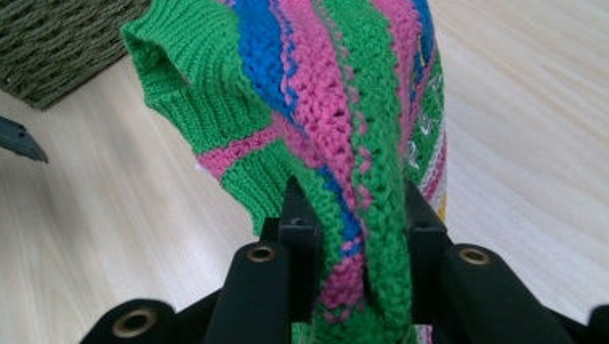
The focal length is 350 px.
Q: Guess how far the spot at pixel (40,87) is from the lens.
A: approx. 0.301 metres
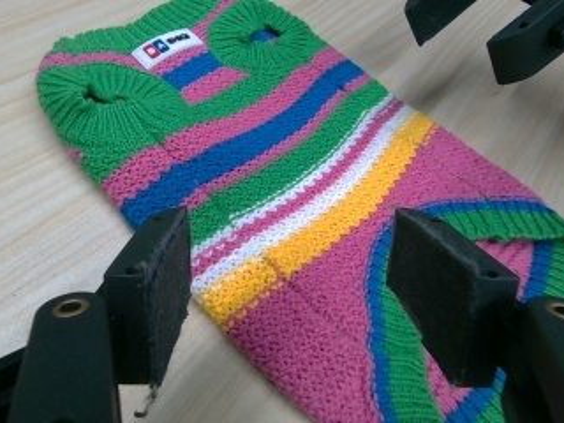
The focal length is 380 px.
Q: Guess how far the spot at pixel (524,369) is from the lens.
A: approx. 0.067 metres
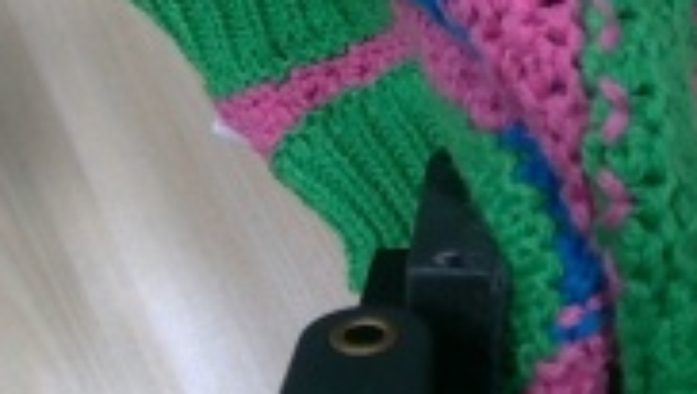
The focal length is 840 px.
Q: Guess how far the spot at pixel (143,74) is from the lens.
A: approx. 0.268 metres
